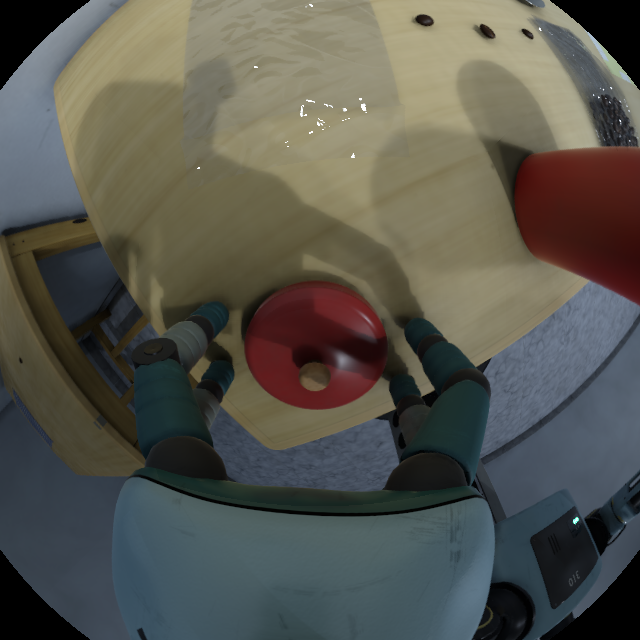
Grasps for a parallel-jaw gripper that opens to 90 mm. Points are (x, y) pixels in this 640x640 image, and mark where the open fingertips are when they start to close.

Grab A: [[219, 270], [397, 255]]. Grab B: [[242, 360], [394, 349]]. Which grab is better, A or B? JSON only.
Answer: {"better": "B", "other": "misses"}

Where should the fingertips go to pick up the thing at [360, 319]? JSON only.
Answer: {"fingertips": [[237, 343], [396, 351]]}

